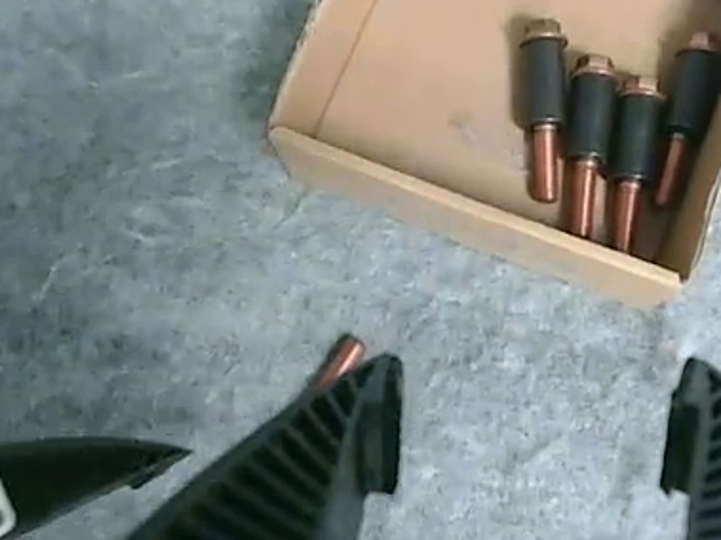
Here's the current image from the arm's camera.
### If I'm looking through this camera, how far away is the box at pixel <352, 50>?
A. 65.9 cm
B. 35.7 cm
B. 35.7 cm

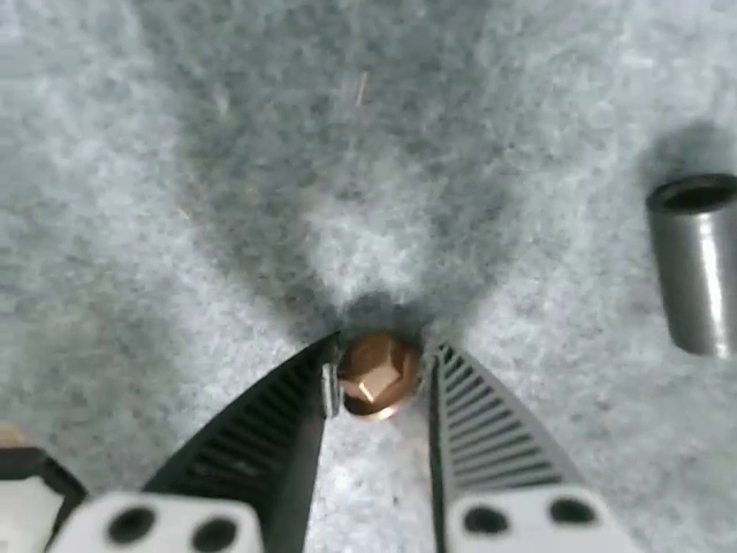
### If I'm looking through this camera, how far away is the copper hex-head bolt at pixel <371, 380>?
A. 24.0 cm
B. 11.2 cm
B. 11.2 cm

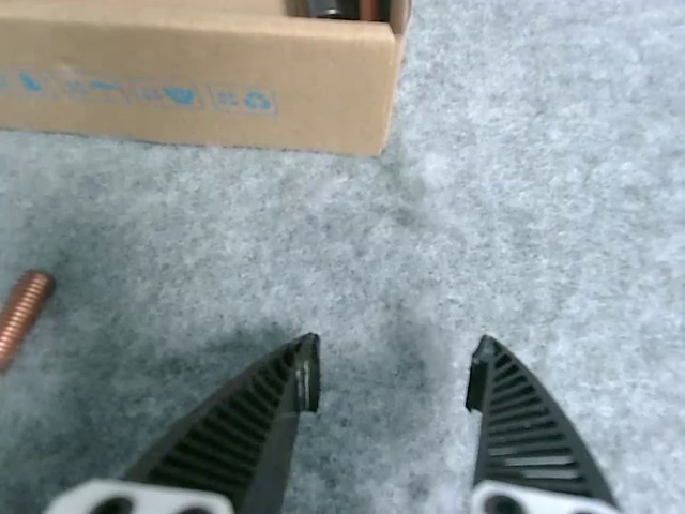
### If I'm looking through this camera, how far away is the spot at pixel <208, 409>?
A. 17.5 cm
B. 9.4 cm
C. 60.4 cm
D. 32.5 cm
B. 9.4 cm

